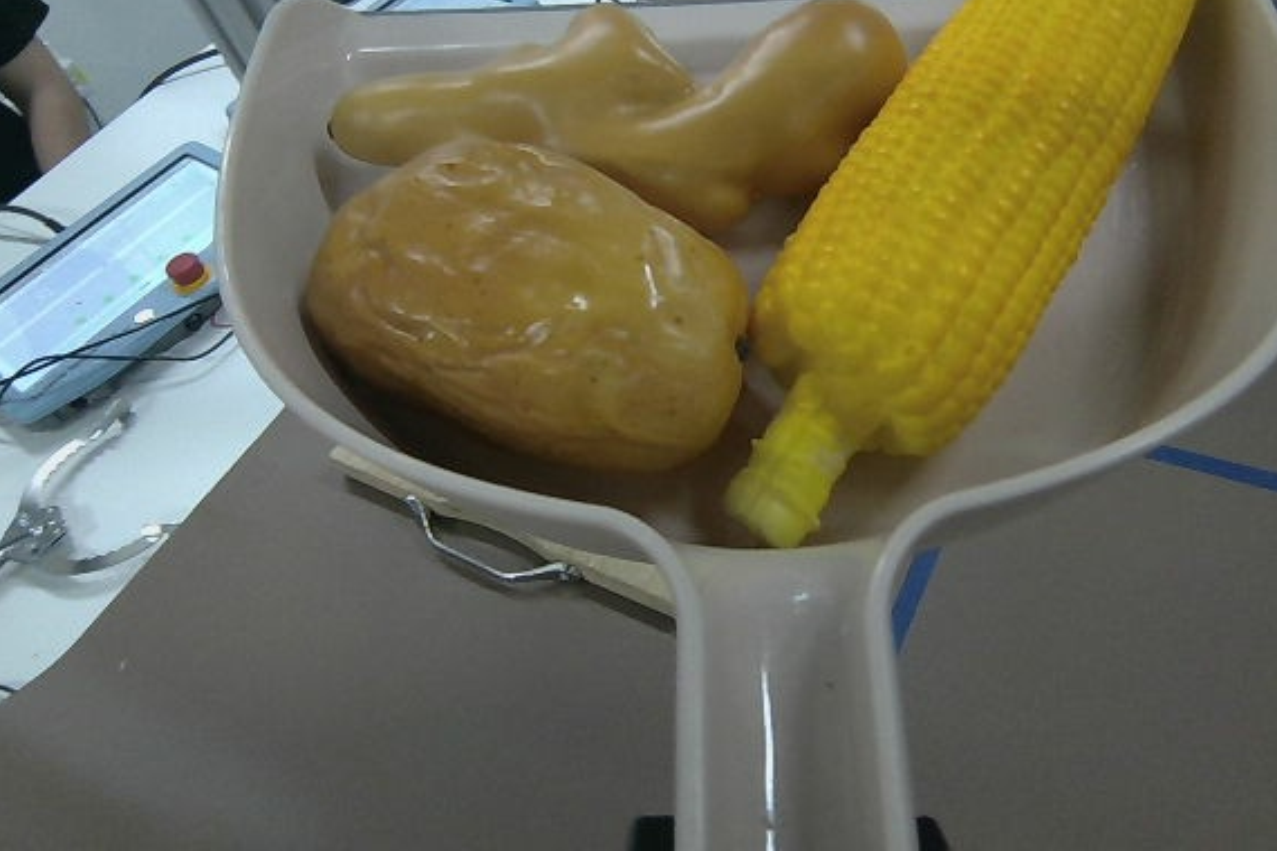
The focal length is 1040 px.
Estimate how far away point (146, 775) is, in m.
0.49
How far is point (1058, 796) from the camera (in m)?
0.40
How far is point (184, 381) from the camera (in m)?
0.85
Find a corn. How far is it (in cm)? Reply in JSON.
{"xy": [903, 296], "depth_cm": 16.1}
